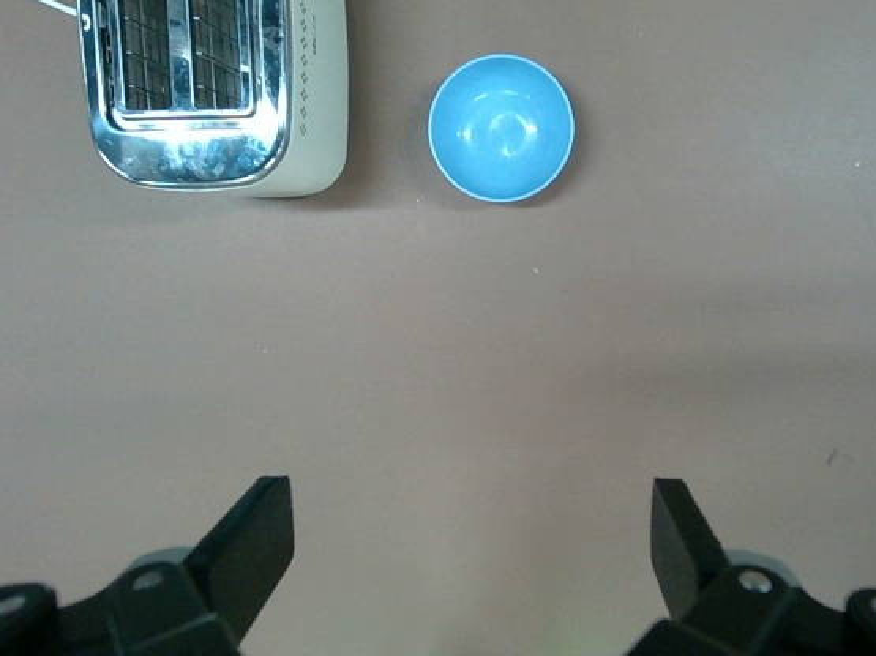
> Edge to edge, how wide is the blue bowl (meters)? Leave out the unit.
0.14
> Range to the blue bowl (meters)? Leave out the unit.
0.61
